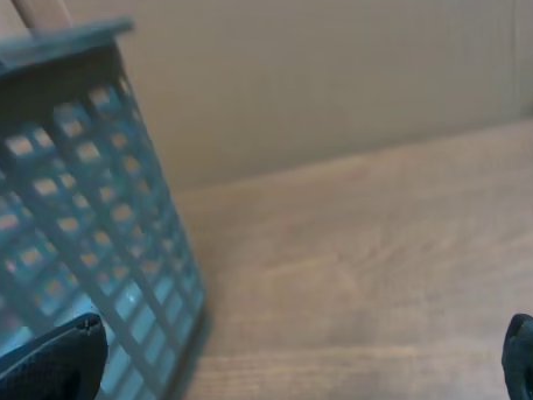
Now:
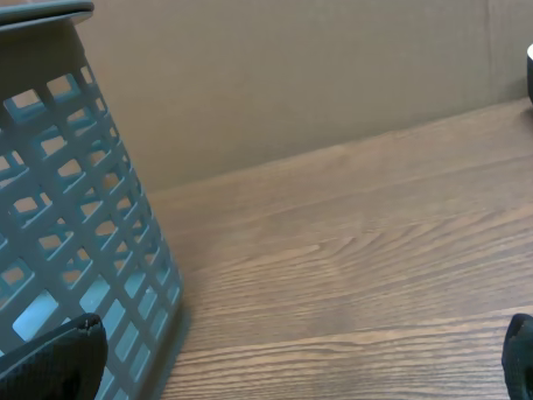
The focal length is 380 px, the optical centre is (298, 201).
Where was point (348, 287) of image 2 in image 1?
[366, 300]
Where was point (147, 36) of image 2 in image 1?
[175, 43]
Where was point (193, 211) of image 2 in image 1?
[212, 215]
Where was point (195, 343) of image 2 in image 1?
[216, 349]
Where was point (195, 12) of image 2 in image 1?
[223, 21]
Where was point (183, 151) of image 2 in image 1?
[204, 155]
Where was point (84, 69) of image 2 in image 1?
[123, 80]
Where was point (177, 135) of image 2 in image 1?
[199, 140]
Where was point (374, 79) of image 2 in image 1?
[397, 92]
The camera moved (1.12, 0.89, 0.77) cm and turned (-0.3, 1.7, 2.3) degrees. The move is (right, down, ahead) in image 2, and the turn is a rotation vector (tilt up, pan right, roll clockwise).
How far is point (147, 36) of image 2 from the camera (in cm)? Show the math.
Match in image 1: (175, 43)
Lens distortion: small
Without the rotation = (175, 43) rotated by (0.3, -1.7, -2.3) degrees = (156, 44)
Disparity in x = 156 - 147 = 9 px, too small to triangulate
Estimated depth ~ 58.3 cm
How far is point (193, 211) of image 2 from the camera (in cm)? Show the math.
Match in image 1: (212, 215)
Lens distortion: small
Without the rotation = (212, 215) rotated by (0.3, -1.7, -2.3) degrees = (201, 217)
Disparity in x = 201 - 193 = 8 px, too small to triangulate
Estimated depth ~ 57.7 cm
